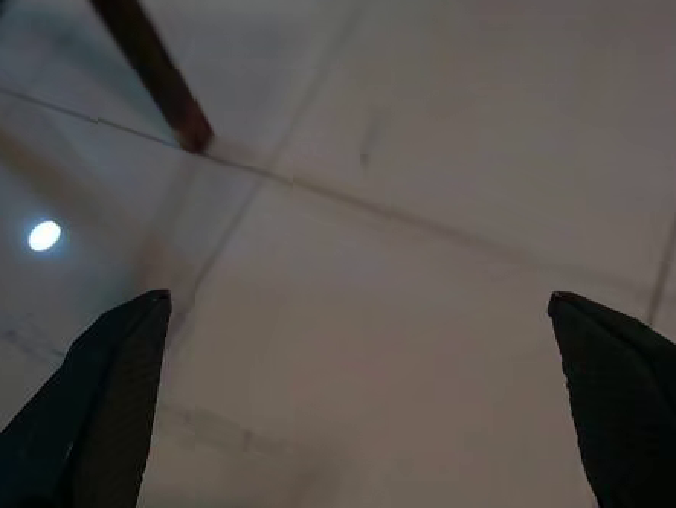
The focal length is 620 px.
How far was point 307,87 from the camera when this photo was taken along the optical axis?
1.028 metres

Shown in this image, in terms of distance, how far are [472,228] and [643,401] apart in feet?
2.582

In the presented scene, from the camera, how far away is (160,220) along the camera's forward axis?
37.67 inches

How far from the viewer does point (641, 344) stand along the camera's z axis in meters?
0.092

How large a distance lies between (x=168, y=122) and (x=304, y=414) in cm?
49.5

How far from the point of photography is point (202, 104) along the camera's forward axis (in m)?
1.056

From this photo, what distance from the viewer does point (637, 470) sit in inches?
3.42

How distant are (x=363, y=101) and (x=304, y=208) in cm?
20.8

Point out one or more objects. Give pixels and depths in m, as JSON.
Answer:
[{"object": "table leg", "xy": [135, 41], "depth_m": 0.816}]

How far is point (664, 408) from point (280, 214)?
2.801 feet

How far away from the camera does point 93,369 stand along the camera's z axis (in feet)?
0.268

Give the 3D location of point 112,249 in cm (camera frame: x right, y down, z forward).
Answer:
(-35.1, -0.7, 94.5)

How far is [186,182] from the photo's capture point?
3.228ft

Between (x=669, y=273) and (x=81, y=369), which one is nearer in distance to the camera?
(x=81, y=369)

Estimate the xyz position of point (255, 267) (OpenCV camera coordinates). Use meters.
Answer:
(-0.119, 0.019, 0.888)

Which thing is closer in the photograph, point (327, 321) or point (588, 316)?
point (588, 316)

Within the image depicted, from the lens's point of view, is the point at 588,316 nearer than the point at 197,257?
Yes

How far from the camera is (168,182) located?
39.05 inches
